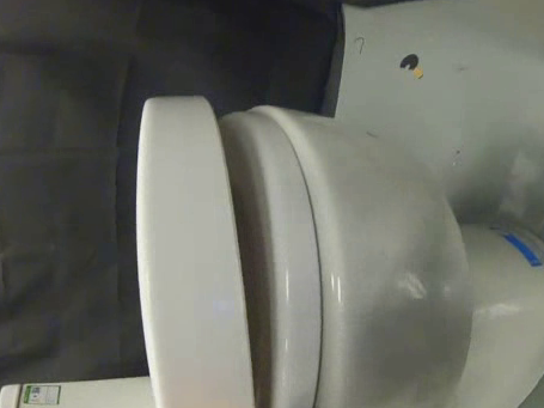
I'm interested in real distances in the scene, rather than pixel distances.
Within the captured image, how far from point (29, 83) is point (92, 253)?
2.021ft

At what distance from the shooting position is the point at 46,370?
103.1 cm

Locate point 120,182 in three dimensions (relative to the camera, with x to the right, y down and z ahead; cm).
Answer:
(-42.3, -8.5, 104.9)

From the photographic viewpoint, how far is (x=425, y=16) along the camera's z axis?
2.423 ft

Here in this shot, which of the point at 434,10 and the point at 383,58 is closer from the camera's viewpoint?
the point at 434,10

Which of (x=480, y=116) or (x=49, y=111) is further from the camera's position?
(x=49, y=111)

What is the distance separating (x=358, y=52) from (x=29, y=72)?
89.9 cm

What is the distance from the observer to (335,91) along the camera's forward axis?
106.7 centimetres

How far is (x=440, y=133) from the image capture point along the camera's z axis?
2.155 feet

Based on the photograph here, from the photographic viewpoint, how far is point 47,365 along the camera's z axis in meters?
1.03

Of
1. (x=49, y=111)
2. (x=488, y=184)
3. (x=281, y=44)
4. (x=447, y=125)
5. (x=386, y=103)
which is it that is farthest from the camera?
(x=281, y=44)

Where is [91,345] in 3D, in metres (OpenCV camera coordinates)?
(-0.594, 0.483, 1.087)

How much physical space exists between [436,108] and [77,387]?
0.82 m

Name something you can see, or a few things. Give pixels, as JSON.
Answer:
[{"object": "single pedestal", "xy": [517, 302]}]

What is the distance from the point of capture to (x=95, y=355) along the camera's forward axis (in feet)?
3.59

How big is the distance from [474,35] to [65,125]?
39.48 inches

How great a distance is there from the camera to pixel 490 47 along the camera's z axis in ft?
1.86

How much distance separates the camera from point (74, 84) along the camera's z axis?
37.61 inches
